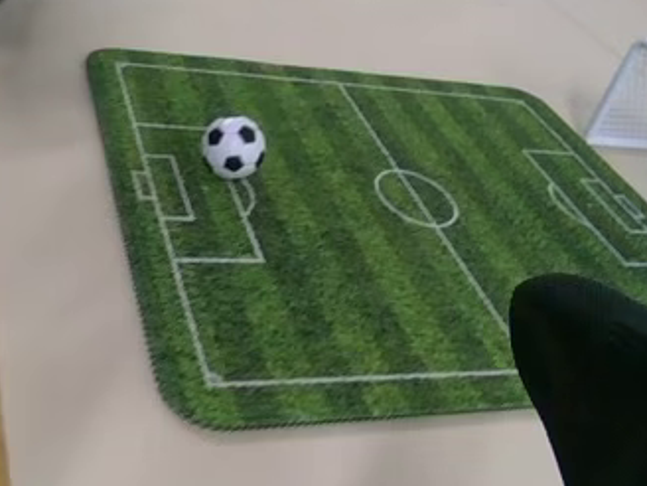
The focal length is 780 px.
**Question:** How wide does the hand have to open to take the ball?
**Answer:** 22 mm

